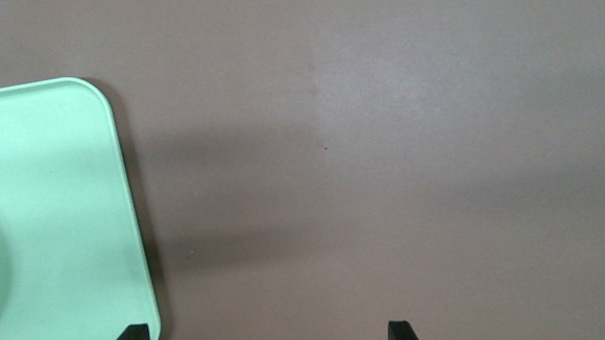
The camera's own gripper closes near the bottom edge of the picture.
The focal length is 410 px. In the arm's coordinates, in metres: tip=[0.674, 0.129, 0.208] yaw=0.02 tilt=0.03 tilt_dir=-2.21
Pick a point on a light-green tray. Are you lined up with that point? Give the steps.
Light-green tray: pixel (51, 238)
Spot straight below the gripper: (287, 215)
Error right in the image ≈ -0.217 m
Error up in the image ≈ -0.019 m
Image right, in the arm's axes = (cos(yaw), sin(yaw)) = (cos(0.02), sin(0.02)) = (1.000, 0.020)
Image up, in the arm's axes = (-sin(yaw), cos(yaw)) = (-0.020, 1.000)
Move = error right · image right + error up · image up = -0.217 · (1.000, 0.020) + (-0.019) · (-0.020, 1.000) = (-0.217, -0.023) m
New position = tip + move = (0.674, 0.129) + (-0.217, -0.023) = (0.457, 0.106) m
Distance to move = √((-0.217)² + (-0.023)²) = 0.218 m
Lined up (within 0.02 m)? 0.218 ≥ 0.02, so no
